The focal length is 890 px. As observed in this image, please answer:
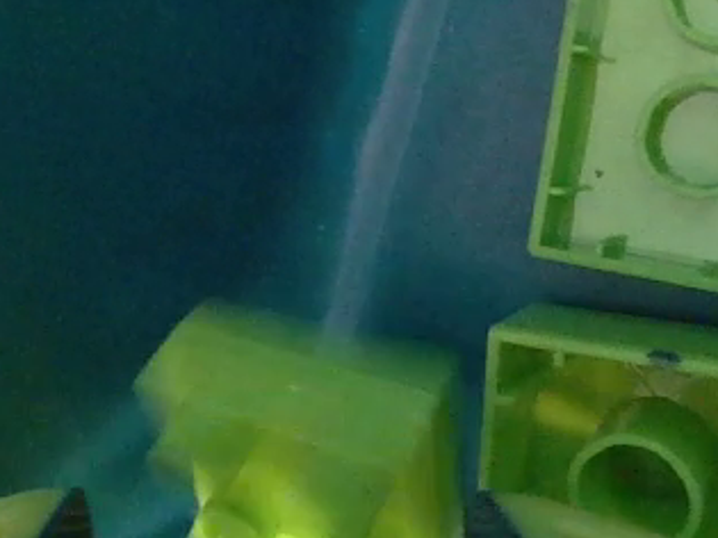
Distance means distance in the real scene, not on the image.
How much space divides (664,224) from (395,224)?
1.47 inches

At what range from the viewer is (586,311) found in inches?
4.34

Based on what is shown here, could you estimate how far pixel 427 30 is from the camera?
120 mm

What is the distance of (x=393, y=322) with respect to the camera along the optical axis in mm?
128

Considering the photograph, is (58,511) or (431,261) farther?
(431,261)

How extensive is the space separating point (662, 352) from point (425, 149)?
0.141ft

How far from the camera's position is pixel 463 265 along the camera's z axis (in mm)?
122

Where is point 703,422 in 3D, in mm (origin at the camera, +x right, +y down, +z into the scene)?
(35, 16, 97)

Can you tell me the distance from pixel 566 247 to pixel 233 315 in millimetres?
46

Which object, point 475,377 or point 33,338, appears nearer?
point 33,338

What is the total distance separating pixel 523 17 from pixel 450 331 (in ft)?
0.141

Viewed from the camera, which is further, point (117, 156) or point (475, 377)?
point (475, 377)

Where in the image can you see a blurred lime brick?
(313, 466)

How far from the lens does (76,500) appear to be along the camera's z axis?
0.090 m

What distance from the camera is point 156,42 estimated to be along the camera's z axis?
0.308 ft

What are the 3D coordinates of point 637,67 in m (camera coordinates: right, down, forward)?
(0.031, -0.023, 0.101)

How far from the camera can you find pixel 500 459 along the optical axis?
0.334 feet

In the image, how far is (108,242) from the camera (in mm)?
99
